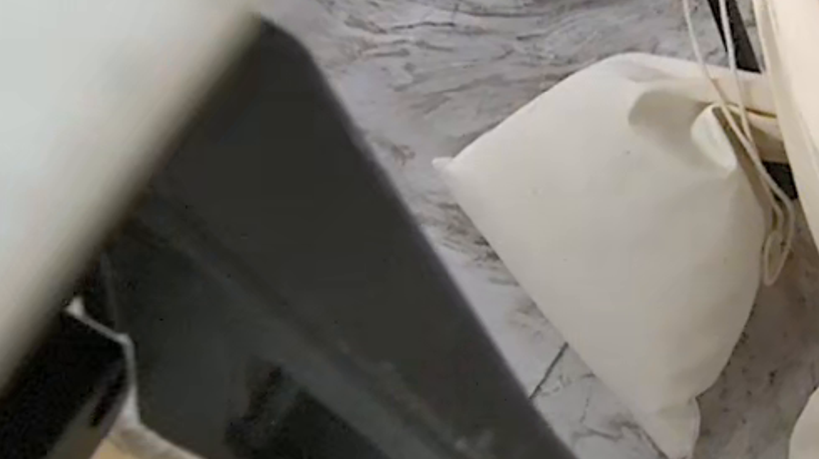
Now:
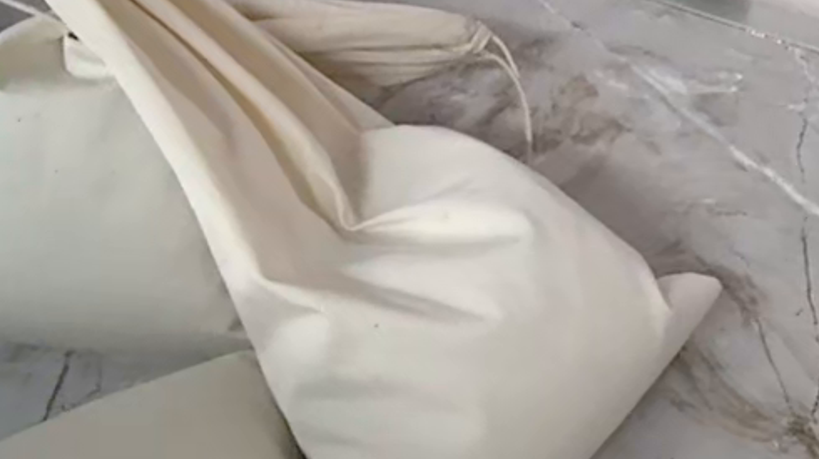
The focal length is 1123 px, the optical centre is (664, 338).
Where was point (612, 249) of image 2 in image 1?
out of view
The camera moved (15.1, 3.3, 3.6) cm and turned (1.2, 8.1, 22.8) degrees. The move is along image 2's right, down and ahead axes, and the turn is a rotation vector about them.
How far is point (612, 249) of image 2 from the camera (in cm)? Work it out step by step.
Match in image 1: out of view, so can't triangulate
Estimated depth ≈ 43.3 cm
